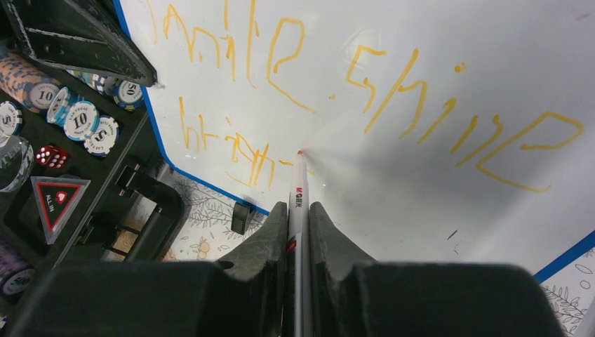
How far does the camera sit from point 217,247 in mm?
297

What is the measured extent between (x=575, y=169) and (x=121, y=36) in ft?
0.829

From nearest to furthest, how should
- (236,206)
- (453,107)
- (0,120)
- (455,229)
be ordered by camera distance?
1. (453,107)
2. (455,229)
3. (236,206)
4. (0,120)

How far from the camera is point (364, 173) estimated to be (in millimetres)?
175

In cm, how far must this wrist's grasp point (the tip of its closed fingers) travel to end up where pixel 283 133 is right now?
5.7

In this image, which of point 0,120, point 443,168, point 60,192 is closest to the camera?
point 443,168

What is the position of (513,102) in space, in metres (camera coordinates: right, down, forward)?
(0.082, -0.027, 0.116)

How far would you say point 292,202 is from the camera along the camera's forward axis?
141 mm

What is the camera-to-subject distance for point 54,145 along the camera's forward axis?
29.5 cm

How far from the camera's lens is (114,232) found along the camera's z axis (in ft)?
0.943

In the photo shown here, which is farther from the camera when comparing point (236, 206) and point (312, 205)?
point (236, 206)

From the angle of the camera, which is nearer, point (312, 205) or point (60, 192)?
point (312, 205)

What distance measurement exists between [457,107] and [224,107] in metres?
0.135

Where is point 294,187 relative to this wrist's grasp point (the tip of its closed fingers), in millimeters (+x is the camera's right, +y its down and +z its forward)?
(-2, -11, 2)

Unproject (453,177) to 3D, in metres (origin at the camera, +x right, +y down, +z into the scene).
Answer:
(0.075, 0.003, 0.148)

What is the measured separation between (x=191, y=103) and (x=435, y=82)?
15.7 cm

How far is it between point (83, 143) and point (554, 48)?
0.351 metres

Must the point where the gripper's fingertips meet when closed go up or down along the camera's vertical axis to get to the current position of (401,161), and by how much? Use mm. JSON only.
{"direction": "up", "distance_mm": 24}

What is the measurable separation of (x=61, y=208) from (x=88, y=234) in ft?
0.138

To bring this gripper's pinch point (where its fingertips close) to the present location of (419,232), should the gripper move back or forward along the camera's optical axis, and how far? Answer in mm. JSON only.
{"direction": "forward", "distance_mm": 35}

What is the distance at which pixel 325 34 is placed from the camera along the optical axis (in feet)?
0.436

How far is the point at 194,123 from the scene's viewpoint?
0.224 metres

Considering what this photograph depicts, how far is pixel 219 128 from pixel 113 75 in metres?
0.082

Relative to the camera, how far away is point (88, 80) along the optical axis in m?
0.284

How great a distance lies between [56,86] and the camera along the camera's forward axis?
0.311 metres

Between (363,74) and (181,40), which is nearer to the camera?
(363,74)

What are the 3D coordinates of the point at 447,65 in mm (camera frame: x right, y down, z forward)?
(57, -42, 118)
